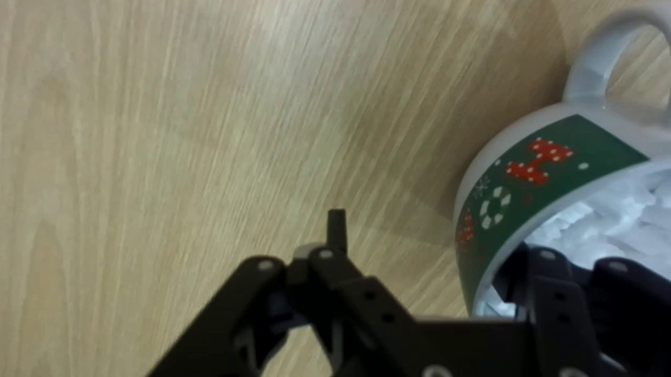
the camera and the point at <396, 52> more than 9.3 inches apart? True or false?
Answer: false
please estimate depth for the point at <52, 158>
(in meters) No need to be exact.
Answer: 0.23
